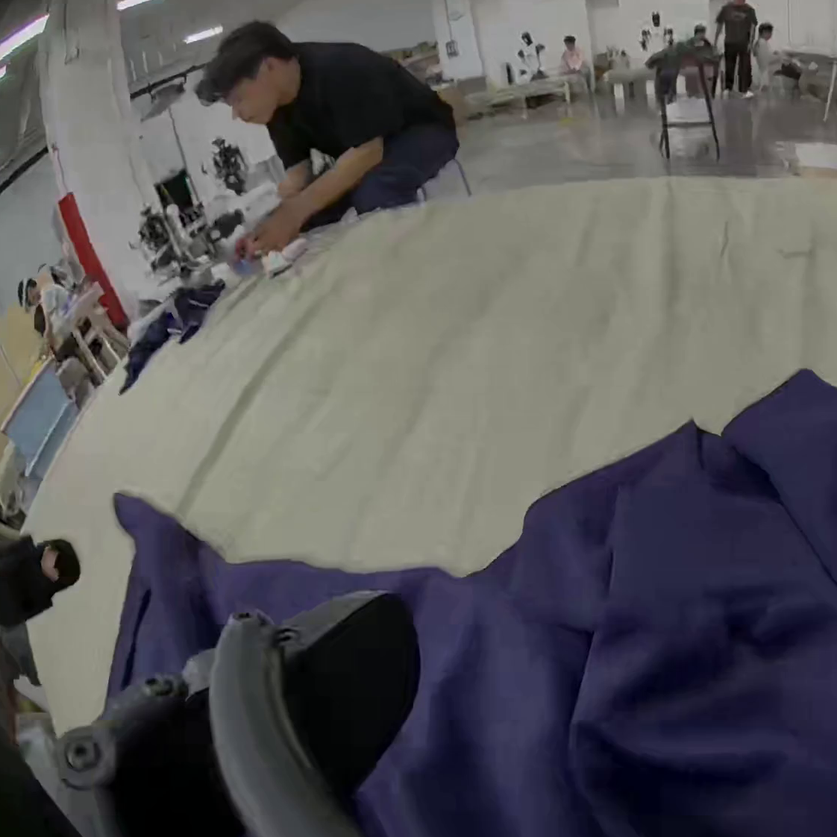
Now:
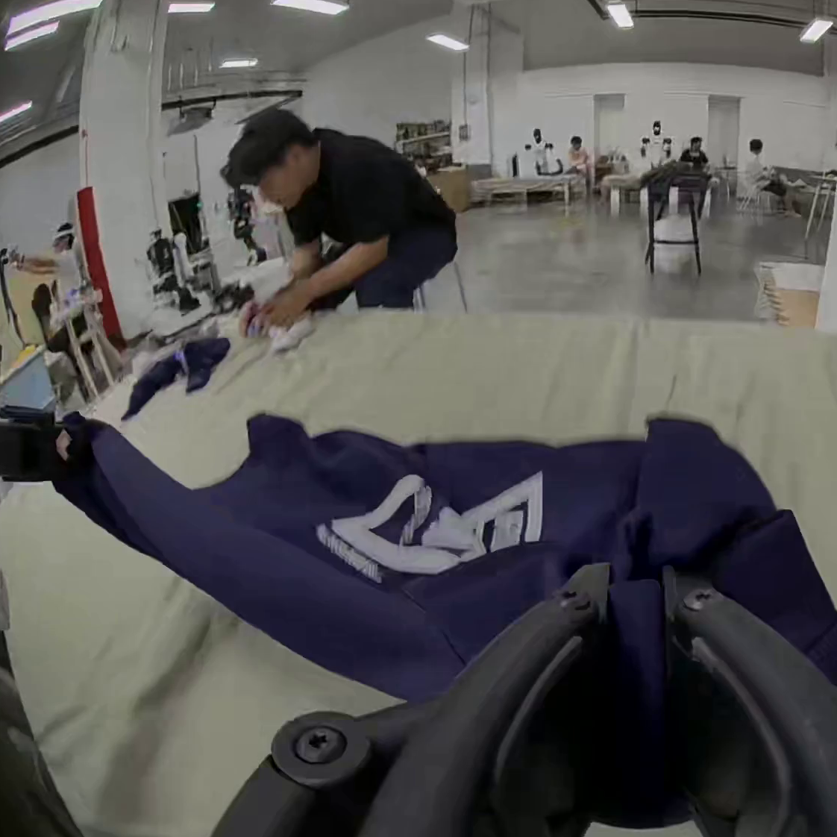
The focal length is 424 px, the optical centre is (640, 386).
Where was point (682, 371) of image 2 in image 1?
[734, 218]
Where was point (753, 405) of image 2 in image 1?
[823, 248]
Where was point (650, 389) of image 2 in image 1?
[700, 240]
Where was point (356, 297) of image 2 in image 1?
[355, 208]
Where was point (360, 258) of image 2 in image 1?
[354, 164]
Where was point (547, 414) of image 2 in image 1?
[581, 274]
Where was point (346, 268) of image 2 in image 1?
[339, 176]
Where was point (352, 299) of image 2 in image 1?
[351, 211]
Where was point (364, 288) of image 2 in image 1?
[361, 196]
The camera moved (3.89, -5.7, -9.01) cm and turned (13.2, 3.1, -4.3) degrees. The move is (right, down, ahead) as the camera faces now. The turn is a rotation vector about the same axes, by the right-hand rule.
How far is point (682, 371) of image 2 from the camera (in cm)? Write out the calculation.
Match in image 1: (734, 218)
Lens distortion: too large to triangulate
Depth ~ 65.0 cm
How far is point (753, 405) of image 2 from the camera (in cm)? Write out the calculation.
Match in image 1: (823, 248)
Lens distortion: too large to triangulate
Depth ~ 56.7 cm
